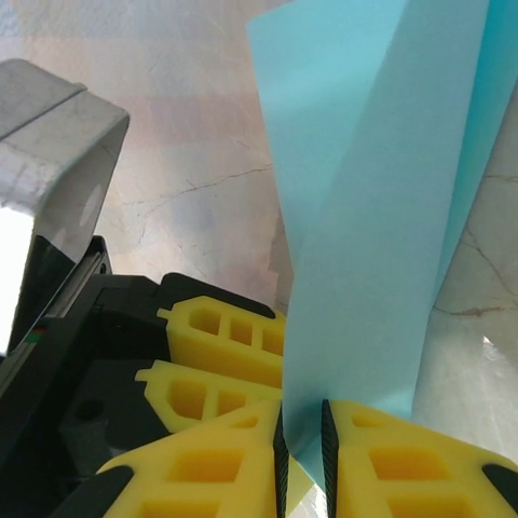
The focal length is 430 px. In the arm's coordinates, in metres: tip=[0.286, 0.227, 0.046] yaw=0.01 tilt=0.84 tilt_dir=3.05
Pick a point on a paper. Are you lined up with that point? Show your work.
Paper: at (405, 96)
Where the gripper would land if lowered straight down: (304, 420)
Error right in the image ≈ 0.007 m
Error up in the image ≈ 0.066 m
Image right, in the arm's axes = (cos(yaw), sin(yaw)) = (cos(0.01), sin(0.01)) = (1.000, 0.010)
Image up, in the arm's axes = (-sin(yaw), cos(yaw)) = (-0.010, 1.000)
Move = error right × image right + error up × image up = 0.007 × (1.000, 0.010) + 0.066 × (-0.010, 1.000) = (0.006, 0.066) m
Goal = tip + move = (0.286, 0.227) + (0.006, 0.066) = (0.292, 0.293) m
Distance to move = √(0.006² + 0.066²) = 0.066 m
Lined up (within 0.02 m)? 0.066 ≥ 0.02, so no
